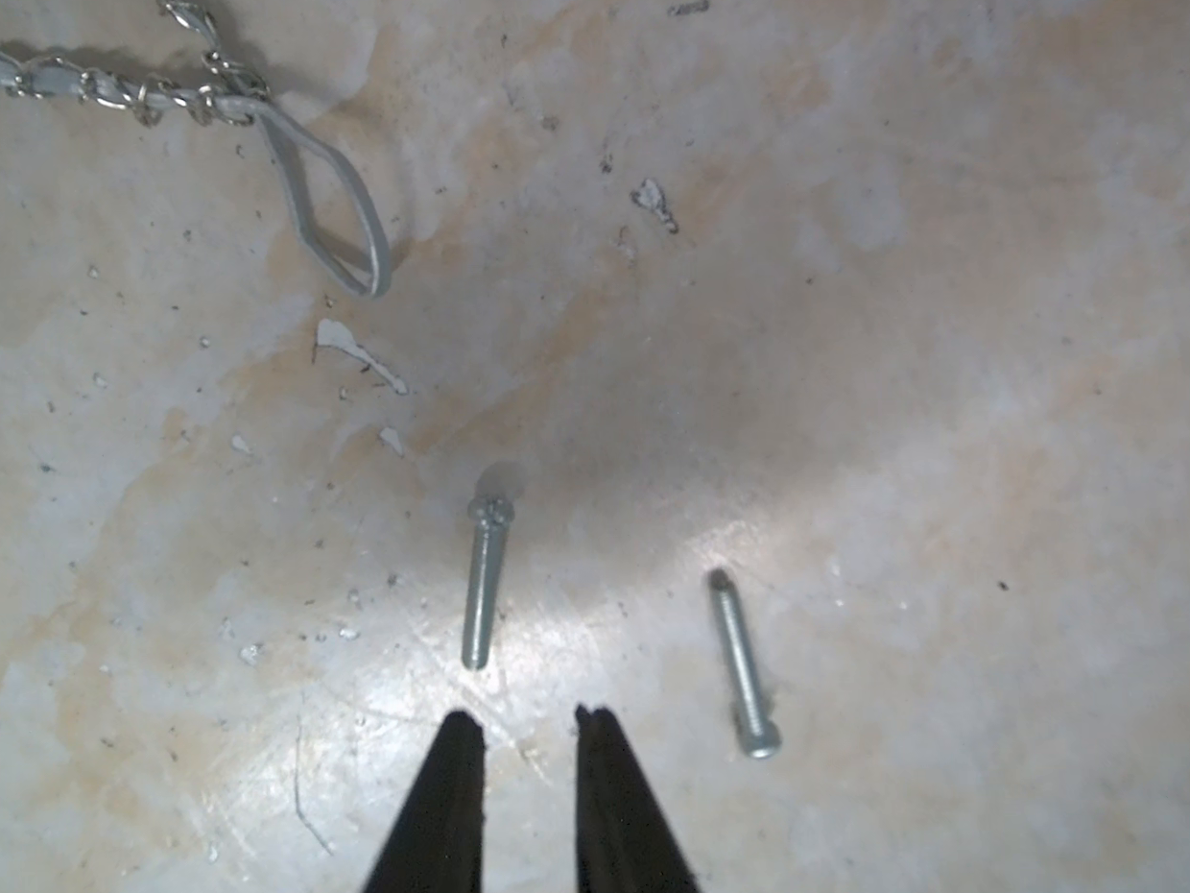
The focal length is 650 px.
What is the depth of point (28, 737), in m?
0.134
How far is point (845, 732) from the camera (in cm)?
13.9
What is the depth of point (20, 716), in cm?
13.3
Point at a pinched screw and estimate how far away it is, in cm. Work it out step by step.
Position in the image: (761, 738)
Endpoints: (710, 573), (765, 756)
Apparent size = √((765 − 710)² + (756 − 573)²) = 191 px
Real size ≈ 4.0 cm
Distance = focal length × real size ÷ apparent size = 650 × 4.0 ÷ 191 = 13.6 cm
